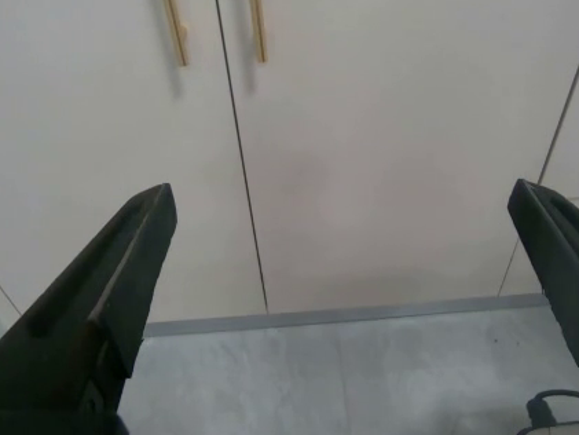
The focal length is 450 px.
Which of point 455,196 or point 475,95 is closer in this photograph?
point 475,95

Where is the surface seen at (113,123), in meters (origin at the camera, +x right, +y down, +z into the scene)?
(-0.202, -0.108, 0.525)

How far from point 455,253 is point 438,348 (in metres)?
0.232

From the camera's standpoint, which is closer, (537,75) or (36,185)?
(537,75)

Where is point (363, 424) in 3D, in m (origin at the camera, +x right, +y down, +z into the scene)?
(0.122, 0.342, 0.734)

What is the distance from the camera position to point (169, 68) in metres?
0.483

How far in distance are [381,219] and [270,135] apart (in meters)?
0.209

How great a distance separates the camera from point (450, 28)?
464 millimetres

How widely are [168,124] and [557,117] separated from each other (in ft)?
1.553

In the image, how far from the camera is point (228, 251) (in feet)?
2.199

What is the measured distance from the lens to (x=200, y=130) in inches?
21.02

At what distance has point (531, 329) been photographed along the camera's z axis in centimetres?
83.8

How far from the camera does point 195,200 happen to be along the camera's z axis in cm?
60.4

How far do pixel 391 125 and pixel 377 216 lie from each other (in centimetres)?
14.6

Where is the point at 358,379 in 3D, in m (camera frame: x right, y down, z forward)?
(0.122, 0.288, 0.794)

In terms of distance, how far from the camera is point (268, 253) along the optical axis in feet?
2.219

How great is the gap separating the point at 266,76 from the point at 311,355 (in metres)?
0.541

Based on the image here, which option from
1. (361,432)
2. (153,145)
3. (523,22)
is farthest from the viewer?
(361,432)

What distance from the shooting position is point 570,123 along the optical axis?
0.542m

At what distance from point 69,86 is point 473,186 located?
513 millimetres

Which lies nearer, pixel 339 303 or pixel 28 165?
pixel 28 165

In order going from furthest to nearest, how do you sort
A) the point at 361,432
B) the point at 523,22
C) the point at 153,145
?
the point at 361,432 → the point at 153,145 → the point at 523,22

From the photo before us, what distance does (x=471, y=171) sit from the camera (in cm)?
58.7
